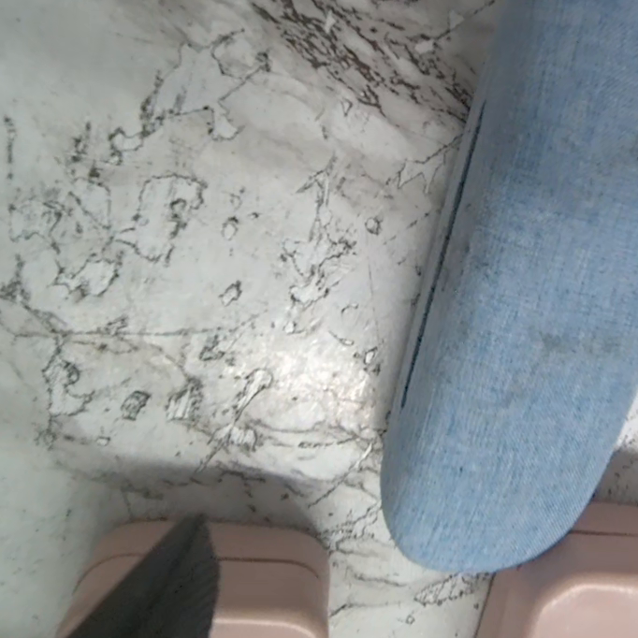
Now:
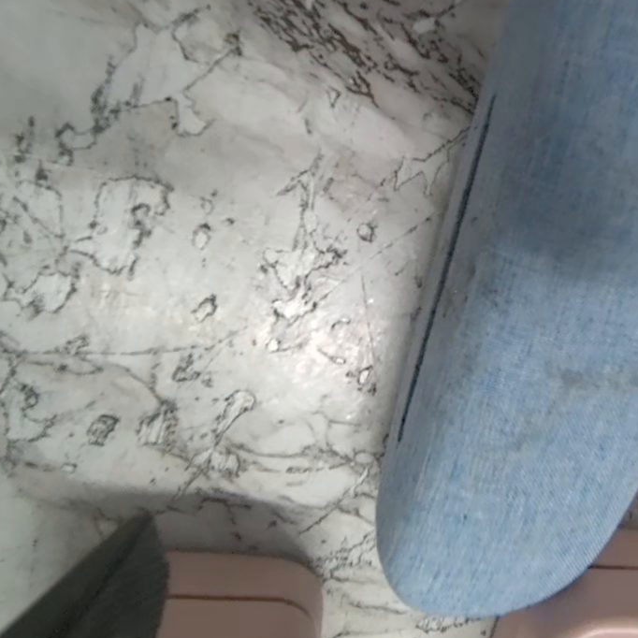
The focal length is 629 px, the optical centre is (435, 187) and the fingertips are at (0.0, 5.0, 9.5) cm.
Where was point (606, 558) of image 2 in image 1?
[587, 524]
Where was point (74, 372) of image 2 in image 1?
[112, 351]
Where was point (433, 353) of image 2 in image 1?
[433, 323]
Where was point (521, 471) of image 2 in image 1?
[509, 427]
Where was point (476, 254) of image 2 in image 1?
[470, 234]
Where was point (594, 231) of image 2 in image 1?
[568, 213]
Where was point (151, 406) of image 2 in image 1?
[179, 383]
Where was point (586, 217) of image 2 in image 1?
[561, 200]
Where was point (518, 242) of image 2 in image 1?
[505, 222]
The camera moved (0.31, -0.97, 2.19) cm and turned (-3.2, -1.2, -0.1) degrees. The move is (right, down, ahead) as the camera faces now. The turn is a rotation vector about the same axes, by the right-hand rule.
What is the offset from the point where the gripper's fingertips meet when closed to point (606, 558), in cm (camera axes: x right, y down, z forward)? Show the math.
Match in image 1: (587, 524)
Lens distortion: small
Corrected for the turn = (587, 524) rotated by (3.2, 1.2, 0.1) degrees = (596, 482)
Parallax in y = 482 - 558 = -76 px
Pixels from centre = 482 - 187 = 295 px
Depth = (focal length · move down - pixels from centre · move ahead) / parallax = (629 · (-0.97) - 295 · 2.19) / (-76) = (-610.13 - 646.05) / (-76) = -1256.18 / (-76) = 16.5 cm
Right of the camera ≈ 4.5 cm
Down from the camera ≈ 9.1 cm
Offset = (right, down, depth) - fingertips = (4.5, 9.1, 16.5) - (0.0, 5.0, 9.5) = (4.5, 4.1, 7.0) cm
If I closed now, would that point be between the fingertips? no
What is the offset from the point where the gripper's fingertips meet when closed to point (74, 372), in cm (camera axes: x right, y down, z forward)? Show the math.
Match in image 1: (112, 351)
Lens distortion: small
Corrected for the turn = (112, 351) rotated by (3.2, 1.2, 0.1) degrees = (132, 312)
Parallax in y = 312 - 372 = -60 px
Pixels from centre = 312 - 187 = 125 px
Depth = (focal length · move down - pixels from centre · move ahead) / parallax = (629 · (-0.97) - 125 · 2.19) / (-60) = (-610.13 - 273.75) / (-60) = -883.88 / (-60) = 14.7 cm
Right of the camera ≈ -8.5 cm
Down from the camera ≈ 4.1 cm
Offset = (right, down, depth) - fingertips = (-8.5, 4.1, 14.7) - (0.0, 5.0, 9.5) = (-8.5, -0.9, 5.2) cm
If I closed now, would that point be between the fingertips? no
